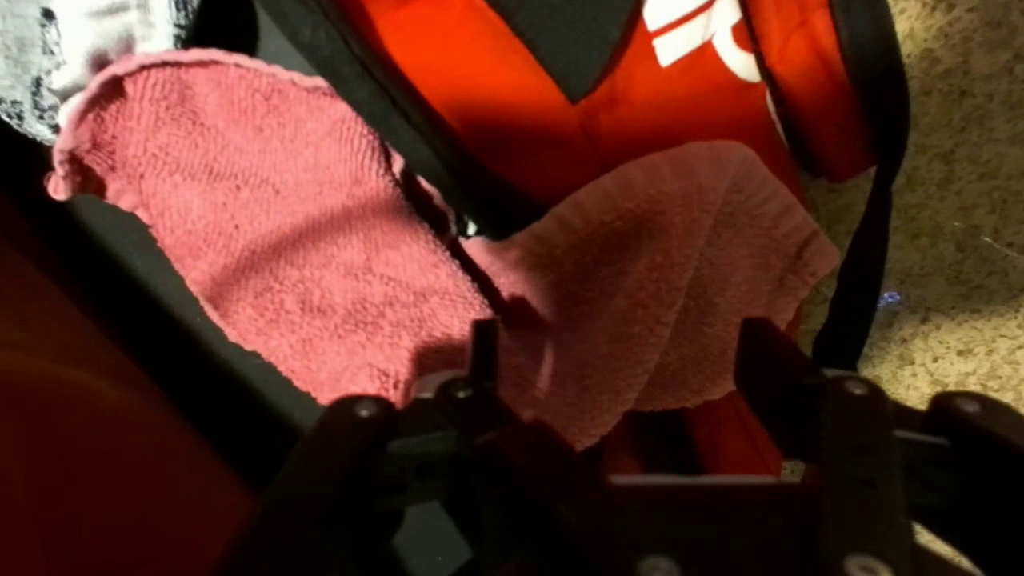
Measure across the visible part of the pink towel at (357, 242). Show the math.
Physical size ≈ 25.4 cm
Edge pixels: (46, 187), (787, 319)
Size in pixels = sqrt((787 - 46)^2 + (319 - 187)^2) = 753 px
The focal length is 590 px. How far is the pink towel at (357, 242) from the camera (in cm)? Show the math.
Distance from the camera = focal length * physical size / size in pixels = 590 * 25.4 / 753 = 19.9 cm
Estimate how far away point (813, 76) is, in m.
0.213
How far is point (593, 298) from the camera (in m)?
0.170
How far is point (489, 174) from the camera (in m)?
0.149
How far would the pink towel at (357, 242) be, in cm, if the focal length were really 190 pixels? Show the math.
Distance from the camera = focal length * physical size / size in pixels = 190 * 25.4 / 753 = 6.4 cm
